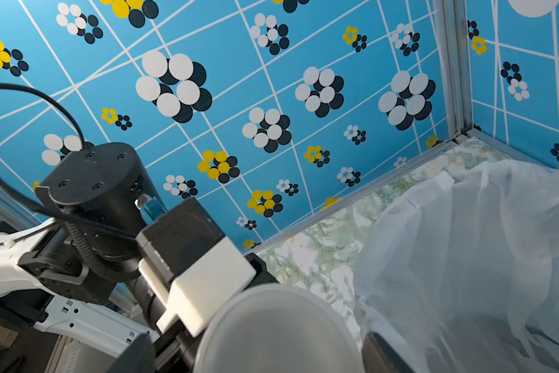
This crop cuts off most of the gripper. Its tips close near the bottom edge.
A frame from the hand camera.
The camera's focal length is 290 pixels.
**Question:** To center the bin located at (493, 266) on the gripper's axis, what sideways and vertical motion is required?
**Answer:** right 0.287 metres, down 0.149 metres

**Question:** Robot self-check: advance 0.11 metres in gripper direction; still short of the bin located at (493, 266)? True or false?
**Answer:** true

